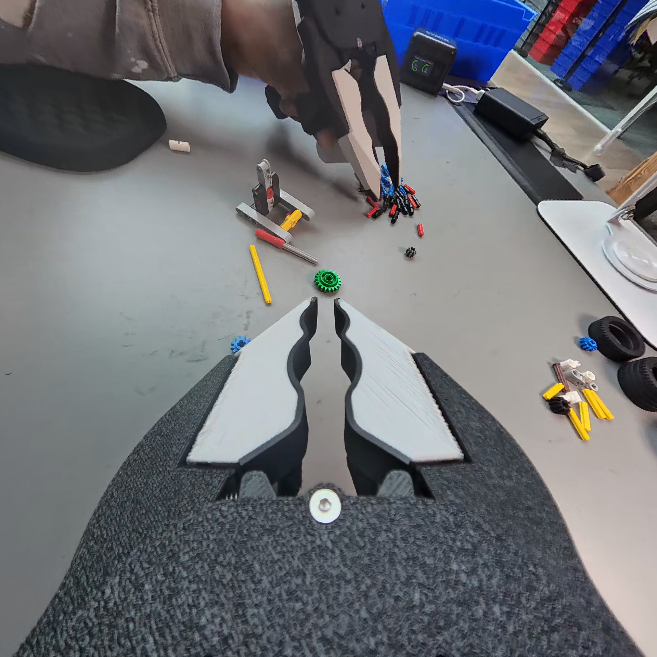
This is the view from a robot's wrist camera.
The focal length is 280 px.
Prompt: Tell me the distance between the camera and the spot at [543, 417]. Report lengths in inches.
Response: 8.2 inches

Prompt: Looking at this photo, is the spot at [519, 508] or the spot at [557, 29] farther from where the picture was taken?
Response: the spot at [557, 29]

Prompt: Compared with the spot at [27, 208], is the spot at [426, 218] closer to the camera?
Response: no

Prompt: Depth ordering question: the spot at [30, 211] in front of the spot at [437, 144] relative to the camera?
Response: yes

